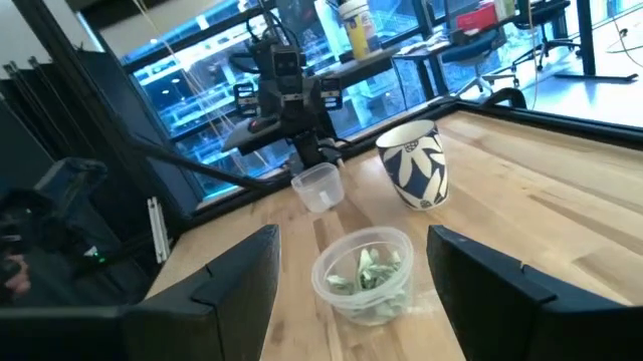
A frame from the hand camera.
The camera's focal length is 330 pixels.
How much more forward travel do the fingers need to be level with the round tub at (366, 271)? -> approx. 7 inches
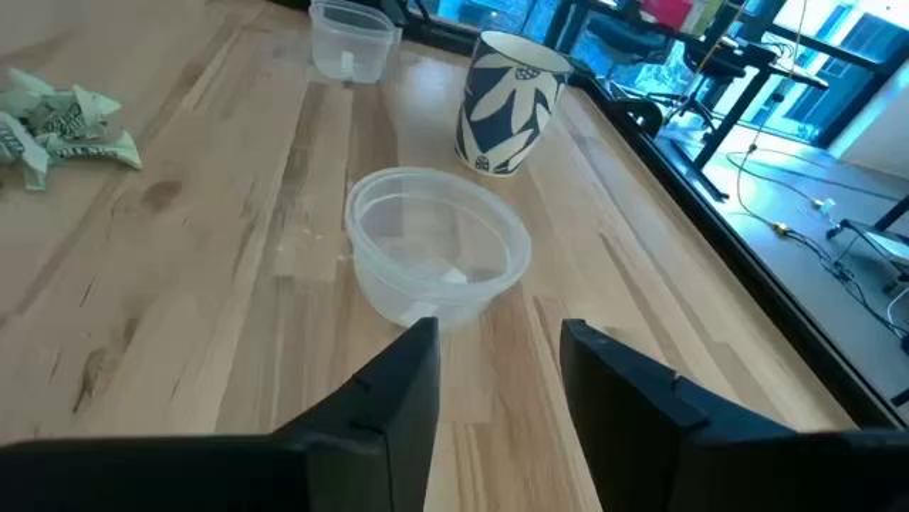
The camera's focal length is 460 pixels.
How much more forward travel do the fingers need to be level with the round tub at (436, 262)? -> approx. 8 inches
